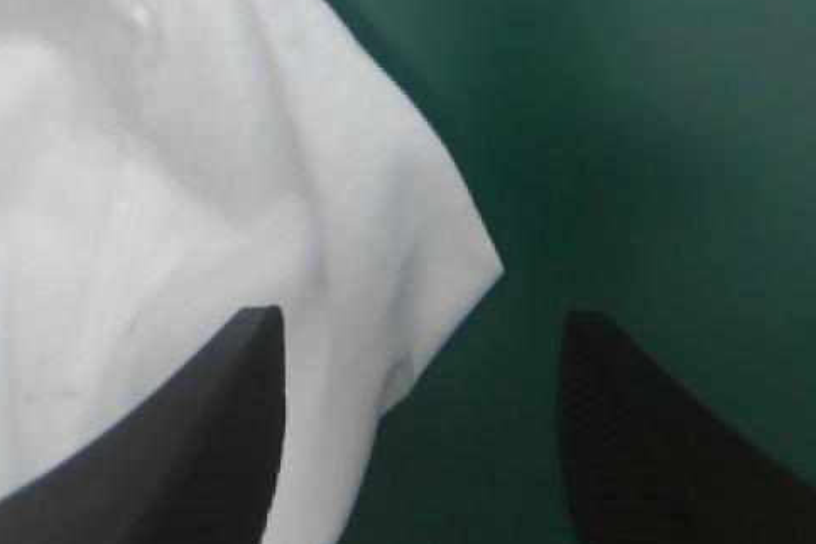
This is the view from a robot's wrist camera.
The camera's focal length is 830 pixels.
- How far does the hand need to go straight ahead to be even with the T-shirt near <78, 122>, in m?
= 0.074
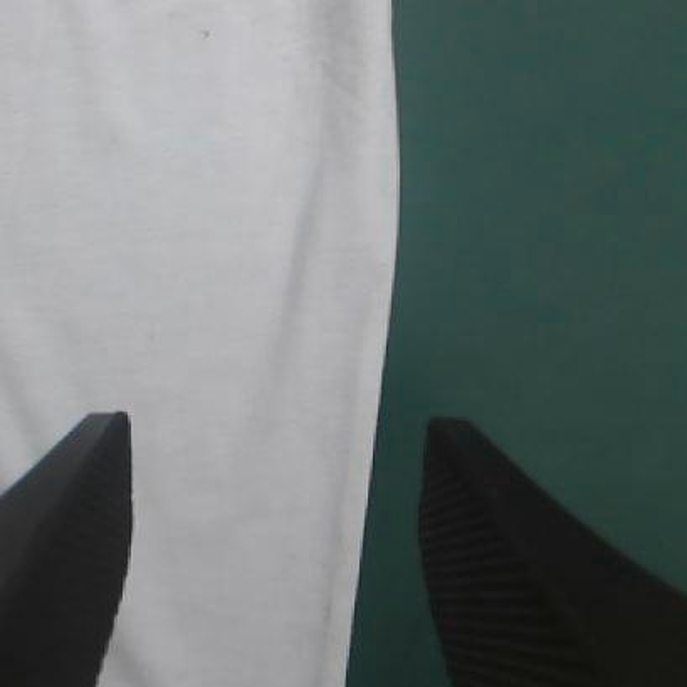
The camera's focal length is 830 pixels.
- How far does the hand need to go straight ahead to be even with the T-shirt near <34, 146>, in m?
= 0.224
